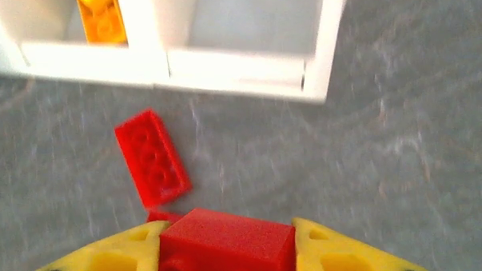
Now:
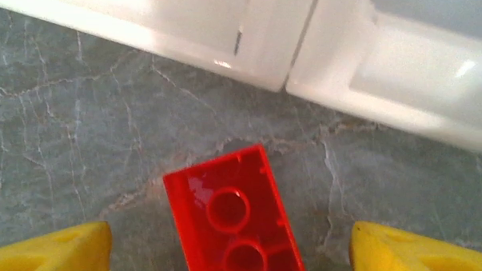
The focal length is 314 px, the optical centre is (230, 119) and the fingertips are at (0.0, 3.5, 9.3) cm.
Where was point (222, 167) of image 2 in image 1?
[137, 122]
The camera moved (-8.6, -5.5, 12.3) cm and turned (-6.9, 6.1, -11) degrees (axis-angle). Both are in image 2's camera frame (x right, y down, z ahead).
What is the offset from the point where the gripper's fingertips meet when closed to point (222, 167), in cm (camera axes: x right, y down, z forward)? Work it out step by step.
Match in image 1: (137, 122)
Lens distortion: small
Corrected for the turn = (137, 122) rotated by (6.9, -6.1, 11) degrees = (103, 62)
Disparity in x = 103 − 222 = -119 px
Pixels from centre = 103 − 230 = -127 px
Depth = (focal length × move right − pixels from centre × move ahead) / disparity = (314 × (-8.6) − (-127) × 12.3) / (-119) = (-2700.4 − (-1562.1)) / (-119) = -1138.3 / (-119) = 9.6 cm
Right of the camera = (x − centre x) × depth / focal length = (222 − 230) × 9.6 / 314 = -0.2 cm
Down from the camera = (y − centre y) × depth / focal length = (167 − 119) × 9.6 / 314 = 1.5 cm
From the fingertips = (right, down, depth) − fingertips = (-0.2, 1.5, 9.6) − (0.0, 3.5, 9.3) = (-0.2, -2.0, 0.3) cm
Would the fingertips close on that exact spot? maybe
